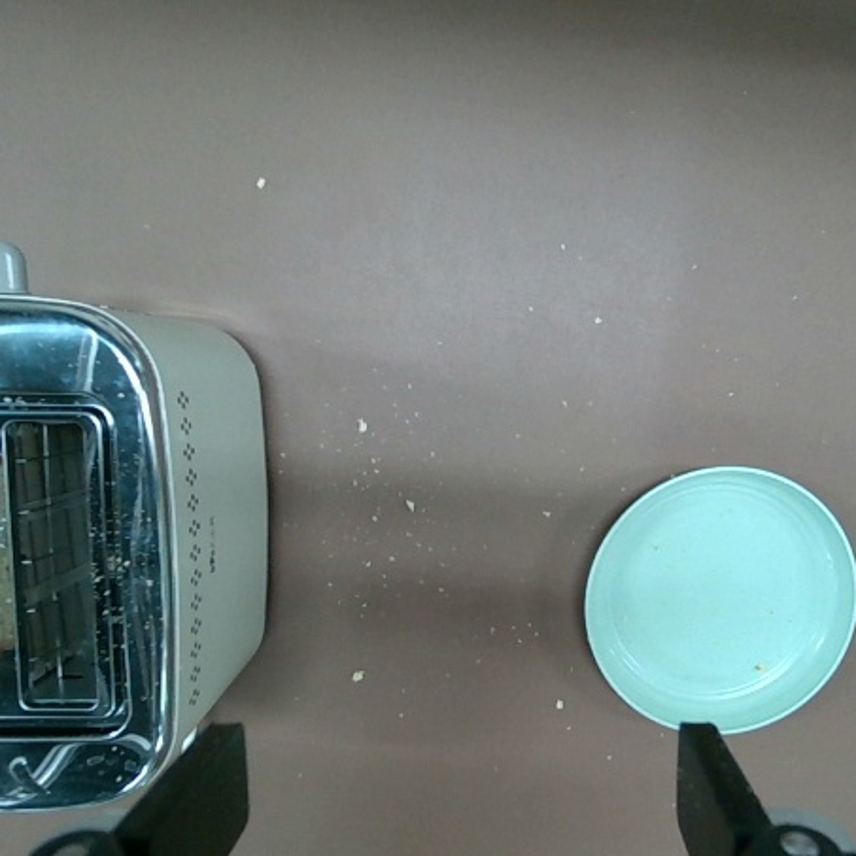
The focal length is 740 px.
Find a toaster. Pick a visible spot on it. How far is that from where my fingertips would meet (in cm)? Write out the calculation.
Where the fingertips would meet: at (464, 738), depth ≈ 16.4 cm
Toaster: at (112, 424), depth ≈ 33.1 cm
Forward = object depth - fingertip depth = 33.1 - 16.4 = 16.7 cm
Right of the fingertips ≈ -17.1 cm
Down from the fingertips ≈ -7.9 cm
Distance = sqrt(forward^2 + right^2 + down^2) = sqrt(16.7^2 + (-17.1)^2 + (-7.9)^2) = 25.2 cm
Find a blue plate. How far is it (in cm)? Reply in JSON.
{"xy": [720, 596], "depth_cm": 54.1}
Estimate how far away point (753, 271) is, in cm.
51.5
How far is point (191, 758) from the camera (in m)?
0.131
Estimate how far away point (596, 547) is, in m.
0.537
